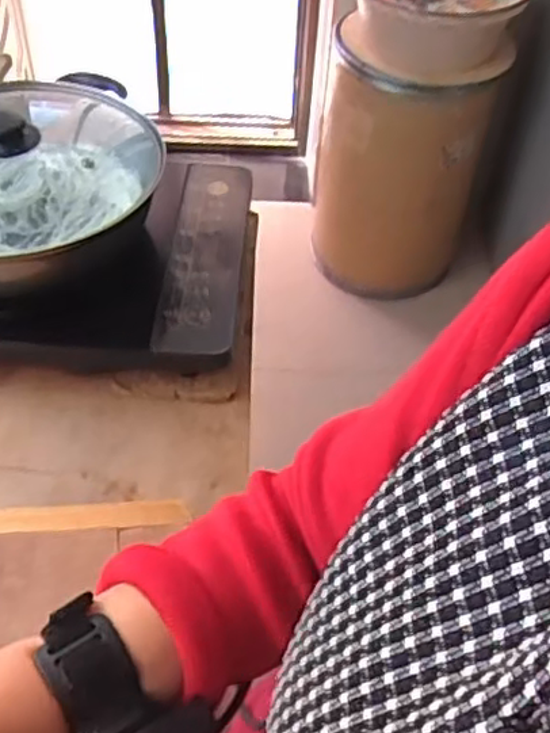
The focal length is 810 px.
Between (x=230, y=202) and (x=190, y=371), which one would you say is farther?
(x=230, y=202)

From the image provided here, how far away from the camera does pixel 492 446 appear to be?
245mm

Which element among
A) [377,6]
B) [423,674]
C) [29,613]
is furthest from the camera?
[377,6]

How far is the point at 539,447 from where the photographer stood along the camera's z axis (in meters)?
0.233

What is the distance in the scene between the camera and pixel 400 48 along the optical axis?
59.68 inches

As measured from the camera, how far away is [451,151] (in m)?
1.719

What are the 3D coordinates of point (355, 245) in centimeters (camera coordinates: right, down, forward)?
(19.0, -28.4, 188.2)

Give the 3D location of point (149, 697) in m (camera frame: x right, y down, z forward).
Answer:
(-0.058, 0.154, 0.387)

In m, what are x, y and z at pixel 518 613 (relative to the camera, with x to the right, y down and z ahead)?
(0.065, 0.066, 0.217)

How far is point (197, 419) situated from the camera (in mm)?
729

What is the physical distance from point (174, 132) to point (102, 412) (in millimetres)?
1701

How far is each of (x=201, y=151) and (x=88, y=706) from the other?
2059 mm

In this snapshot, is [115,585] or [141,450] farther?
[141,450]

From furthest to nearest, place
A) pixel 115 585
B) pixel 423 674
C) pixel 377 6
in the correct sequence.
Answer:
pixel 377 6 → pixel 115 585 → pixel 423 674

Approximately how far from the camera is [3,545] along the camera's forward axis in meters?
0.601

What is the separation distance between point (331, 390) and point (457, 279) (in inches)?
18.39

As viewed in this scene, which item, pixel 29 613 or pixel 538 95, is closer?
pixel 29 613

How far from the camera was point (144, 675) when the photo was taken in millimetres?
386

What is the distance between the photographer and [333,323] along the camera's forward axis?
74.62 inches

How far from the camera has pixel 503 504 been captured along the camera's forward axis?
0.760 ft

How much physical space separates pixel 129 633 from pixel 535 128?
177.2 centimetres

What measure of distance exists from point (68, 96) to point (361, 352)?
1.104m

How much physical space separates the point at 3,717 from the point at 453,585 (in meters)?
0.228
